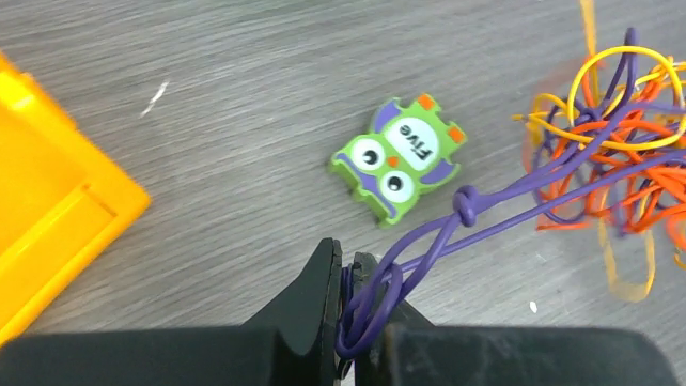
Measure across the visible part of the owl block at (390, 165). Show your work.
Real size ~ 6.6 cm
Endpoints: (355, 198), (441, 119)
Apparent size = sqrt((441 - 355)**2 + (198 - 119)**2) = 117 px
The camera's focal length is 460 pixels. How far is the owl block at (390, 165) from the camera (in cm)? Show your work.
Depth = focal length * real size / apparent size = 460 * 6.6 / 117 = 25.9 cm
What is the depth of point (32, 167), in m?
0.23
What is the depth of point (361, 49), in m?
0.28
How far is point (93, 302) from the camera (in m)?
0.22
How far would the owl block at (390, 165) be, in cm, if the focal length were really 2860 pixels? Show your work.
Depth = focal length * real size / apparent size = 2860 * 6.6 / 117 = 161.3 cm
